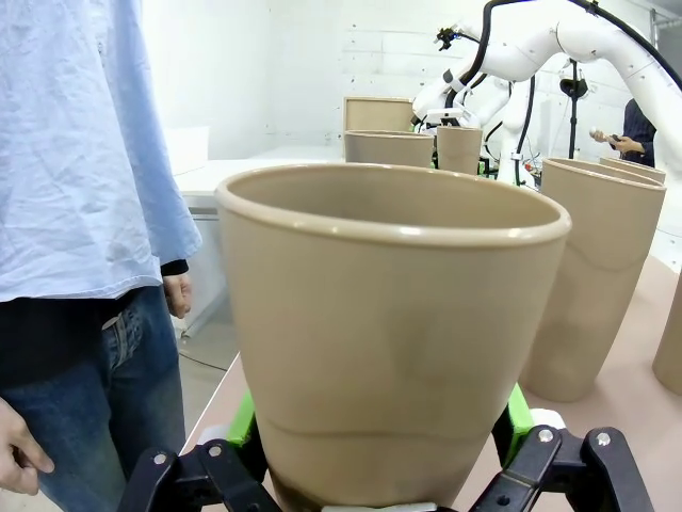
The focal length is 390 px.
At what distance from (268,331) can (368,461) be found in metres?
0.037

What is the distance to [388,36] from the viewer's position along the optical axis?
9.976 ft

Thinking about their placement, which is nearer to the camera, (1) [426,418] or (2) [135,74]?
(1) [426,418]

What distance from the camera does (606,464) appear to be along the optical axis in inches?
2.63

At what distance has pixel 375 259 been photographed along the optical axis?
2.13 inches

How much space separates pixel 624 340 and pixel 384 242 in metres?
0.358

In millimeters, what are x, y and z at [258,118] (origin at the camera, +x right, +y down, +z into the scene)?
(-681, -1180, 2962)

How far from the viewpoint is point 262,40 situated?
283.4 cm

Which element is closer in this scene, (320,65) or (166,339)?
(166,339)

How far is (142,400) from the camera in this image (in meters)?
0.445

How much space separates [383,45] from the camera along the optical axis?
3.079m

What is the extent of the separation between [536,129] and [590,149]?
2.239ft

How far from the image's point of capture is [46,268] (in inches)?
9.78

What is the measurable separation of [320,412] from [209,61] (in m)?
2.409

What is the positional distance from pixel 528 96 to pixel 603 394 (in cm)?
172.9

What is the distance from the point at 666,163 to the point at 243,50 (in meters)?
2.709

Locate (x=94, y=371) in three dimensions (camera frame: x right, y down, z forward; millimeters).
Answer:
(-270, 119, 349)

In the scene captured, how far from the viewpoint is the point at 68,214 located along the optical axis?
25.9cm

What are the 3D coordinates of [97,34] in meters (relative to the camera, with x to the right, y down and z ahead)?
(-0.233, -0.218, 0.267)

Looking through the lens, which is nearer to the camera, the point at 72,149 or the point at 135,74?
the point at 72,149

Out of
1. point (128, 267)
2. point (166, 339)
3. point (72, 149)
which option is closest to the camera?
point (72, 149)

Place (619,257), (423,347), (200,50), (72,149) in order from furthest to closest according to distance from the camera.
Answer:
(200,50) → (72,149) → (619,257) → (423,347)

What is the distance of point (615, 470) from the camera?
0.064 meters
